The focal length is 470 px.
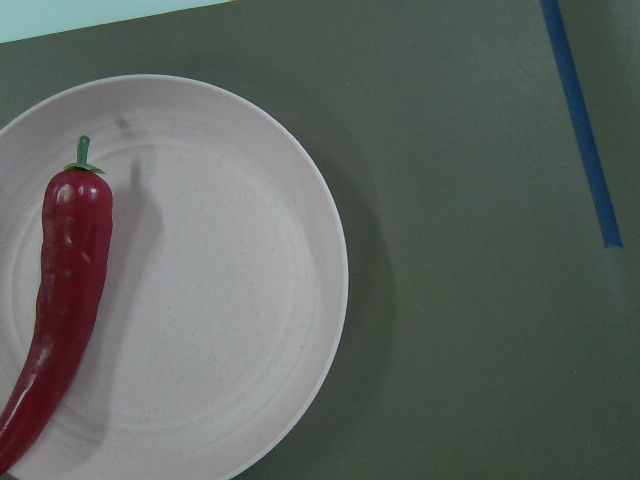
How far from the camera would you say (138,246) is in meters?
0.27

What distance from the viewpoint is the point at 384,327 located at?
265mm

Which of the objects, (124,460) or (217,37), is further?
(217,37)

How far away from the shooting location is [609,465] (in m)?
0.25

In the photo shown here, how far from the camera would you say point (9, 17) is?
0.995 feet

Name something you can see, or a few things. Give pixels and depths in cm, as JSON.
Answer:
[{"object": "pink plate", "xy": [231, 301], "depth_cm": 26.3}, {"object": "red chili", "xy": [66, 301], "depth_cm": 24.3}]

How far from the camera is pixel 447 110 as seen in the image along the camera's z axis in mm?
283

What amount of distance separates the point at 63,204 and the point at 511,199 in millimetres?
249

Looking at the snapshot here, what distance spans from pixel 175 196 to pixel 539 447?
0.25 meters

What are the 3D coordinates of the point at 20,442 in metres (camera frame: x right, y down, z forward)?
(-0.150, 0.100, 0.232)

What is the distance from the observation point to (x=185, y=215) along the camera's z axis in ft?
0.89

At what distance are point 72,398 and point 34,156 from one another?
0.14 m

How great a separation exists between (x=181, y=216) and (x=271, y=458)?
145 mm

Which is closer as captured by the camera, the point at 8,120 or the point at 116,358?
the point at 116,358

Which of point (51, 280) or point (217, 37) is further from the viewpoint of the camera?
point (217, 37)

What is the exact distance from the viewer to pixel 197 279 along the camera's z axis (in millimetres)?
266

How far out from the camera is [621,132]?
280 millimetres

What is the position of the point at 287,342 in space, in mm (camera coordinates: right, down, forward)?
(-18, 55, 257)
